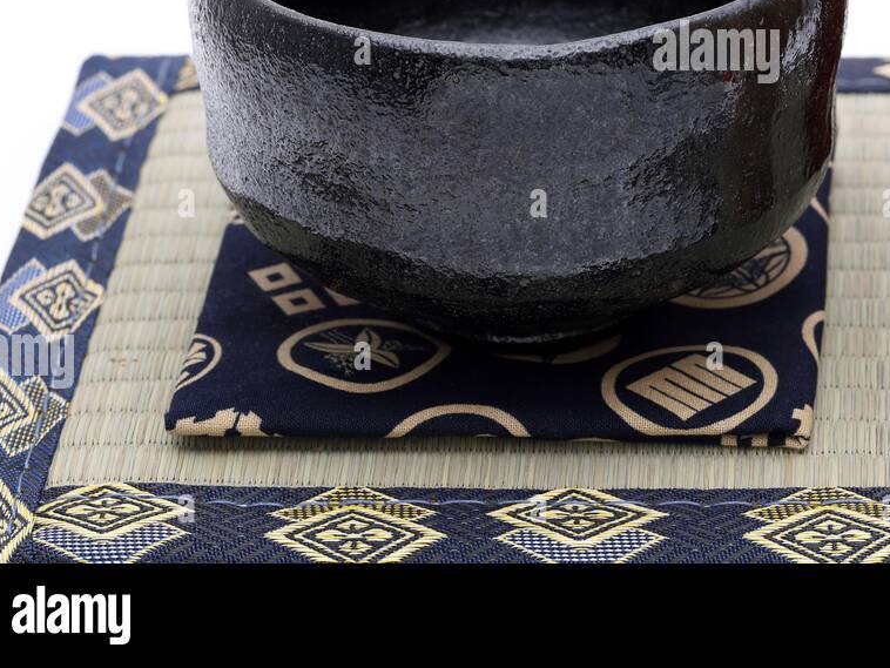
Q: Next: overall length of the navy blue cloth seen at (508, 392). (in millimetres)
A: 120 millimetres
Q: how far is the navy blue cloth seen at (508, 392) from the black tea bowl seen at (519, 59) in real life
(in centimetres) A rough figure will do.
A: 8 centimetres
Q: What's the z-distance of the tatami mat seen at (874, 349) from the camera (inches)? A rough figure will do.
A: 27 inches
